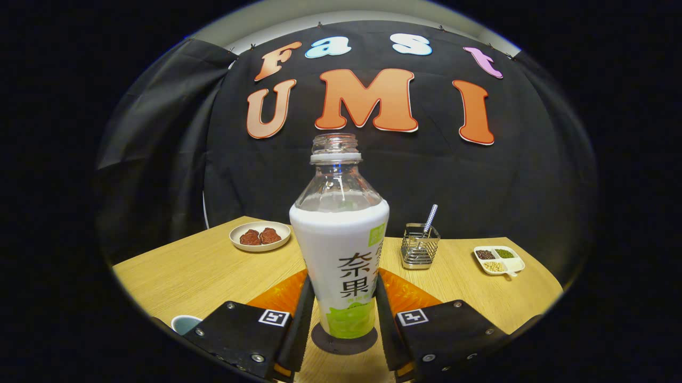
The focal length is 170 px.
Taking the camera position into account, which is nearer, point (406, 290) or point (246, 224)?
point (406, 290)

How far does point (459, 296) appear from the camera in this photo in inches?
8.74

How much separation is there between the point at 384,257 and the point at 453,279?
17.1cm

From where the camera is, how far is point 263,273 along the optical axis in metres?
0.312

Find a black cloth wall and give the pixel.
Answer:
[533, 181]

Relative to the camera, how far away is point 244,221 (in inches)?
24.47

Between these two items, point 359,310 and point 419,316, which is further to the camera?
point 359,310

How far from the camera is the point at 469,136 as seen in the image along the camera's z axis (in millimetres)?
431

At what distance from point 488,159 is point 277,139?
2.551 ft

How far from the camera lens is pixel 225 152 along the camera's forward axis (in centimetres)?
71.2

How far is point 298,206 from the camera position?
0.299 feet

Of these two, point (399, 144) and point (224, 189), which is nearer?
point (399, 144)

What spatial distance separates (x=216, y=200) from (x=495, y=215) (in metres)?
1.314

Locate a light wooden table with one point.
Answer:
(202, 271)

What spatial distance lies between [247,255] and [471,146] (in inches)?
29.66

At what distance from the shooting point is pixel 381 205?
91mm

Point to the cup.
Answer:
[185,322]

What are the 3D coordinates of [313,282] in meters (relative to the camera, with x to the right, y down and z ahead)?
(-0.022, 0.065, 0.104)

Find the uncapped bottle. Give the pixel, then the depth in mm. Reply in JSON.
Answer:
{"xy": [339, 250], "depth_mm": 84}

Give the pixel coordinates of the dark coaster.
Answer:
(343,344)

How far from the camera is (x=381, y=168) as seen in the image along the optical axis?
1.705 ft

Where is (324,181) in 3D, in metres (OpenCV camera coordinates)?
(-0.012, -0.011, 0.093)
